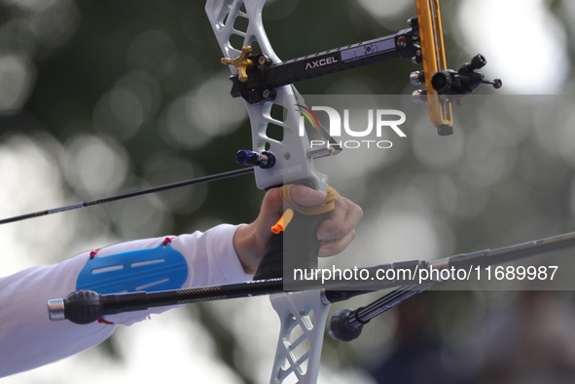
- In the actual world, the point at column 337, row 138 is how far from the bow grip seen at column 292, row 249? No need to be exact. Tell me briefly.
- Roughly 0.13 meters.
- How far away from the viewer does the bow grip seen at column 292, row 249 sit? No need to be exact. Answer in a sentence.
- Its depth is about 1.17 meters.
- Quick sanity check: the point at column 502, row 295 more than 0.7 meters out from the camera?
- yes
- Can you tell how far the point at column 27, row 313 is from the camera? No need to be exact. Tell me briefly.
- Roughly 1.43 meters from the viewpoint.
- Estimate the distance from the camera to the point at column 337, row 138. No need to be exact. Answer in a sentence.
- The point at column 337, row 138 sits about 1.13 meters away.
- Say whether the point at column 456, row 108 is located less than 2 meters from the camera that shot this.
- yes
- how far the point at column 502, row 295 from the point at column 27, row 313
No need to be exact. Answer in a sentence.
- I'd say 0.67 meters.
